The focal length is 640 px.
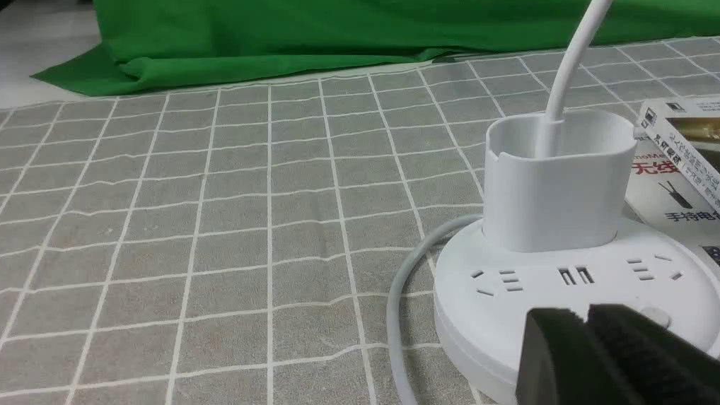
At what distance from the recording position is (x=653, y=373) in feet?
0.317

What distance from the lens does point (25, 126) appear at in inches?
25.10

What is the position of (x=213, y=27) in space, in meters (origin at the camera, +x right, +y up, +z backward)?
(-0.166, 0.198, -0.717)

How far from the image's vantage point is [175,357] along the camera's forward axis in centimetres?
35.7

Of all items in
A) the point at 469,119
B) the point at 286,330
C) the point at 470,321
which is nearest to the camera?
the point at 470,321

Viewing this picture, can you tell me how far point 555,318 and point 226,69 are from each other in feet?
2.124

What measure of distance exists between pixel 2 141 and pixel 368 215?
1.275 feet

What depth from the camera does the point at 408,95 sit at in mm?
637

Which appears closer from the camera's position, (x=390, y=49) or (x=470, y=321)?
(x=470, y=321)

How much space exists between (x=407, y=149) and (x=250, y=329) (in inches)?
9.16

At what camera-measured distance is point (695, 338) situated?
0.284 metres

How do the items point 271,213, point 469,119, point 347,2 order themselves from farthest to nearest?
point 347,2 > point 469,119 > point 271,213

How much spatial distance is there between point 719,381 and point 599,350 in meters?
0.016

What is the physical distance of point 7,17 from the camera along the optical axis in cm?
96.4

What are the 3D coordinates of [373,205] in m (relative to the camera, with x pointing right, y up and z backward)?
(0.010, -0.002, -0.473)

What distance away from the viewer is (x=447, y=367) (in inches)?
13.11

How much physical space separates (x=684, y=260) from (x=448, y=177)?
0.660ft

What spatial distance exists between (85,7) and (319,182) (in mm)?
678

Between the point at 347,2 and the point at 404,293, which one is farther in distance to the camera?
the point at 347,2

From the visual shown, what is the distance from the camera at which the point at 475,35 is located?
28.32 inches

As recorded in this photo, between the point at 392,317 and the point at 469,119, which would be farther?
the point at 469,119

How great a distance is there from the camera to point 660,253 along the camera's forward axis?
331mm

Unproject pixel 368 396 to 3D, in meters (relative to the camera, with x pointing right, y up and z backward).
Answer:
(0.004, -0.098, -0.323)
